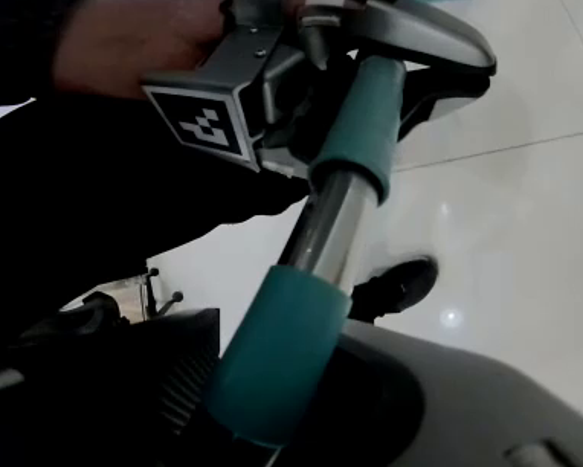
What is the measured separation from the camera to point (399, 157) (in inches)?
19.80

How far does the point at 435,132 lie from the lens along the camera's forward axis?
17.56 inches

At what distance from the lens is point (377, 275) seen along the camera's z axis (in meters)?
0.597

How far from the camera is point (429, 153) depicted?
0.464 m

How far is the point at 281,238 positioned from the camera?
750 mm

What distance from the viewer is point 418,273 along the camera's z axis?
496 mm

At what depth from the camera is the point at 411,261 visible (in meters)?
0.518

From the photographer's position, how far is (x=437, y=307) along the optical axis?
517 mm
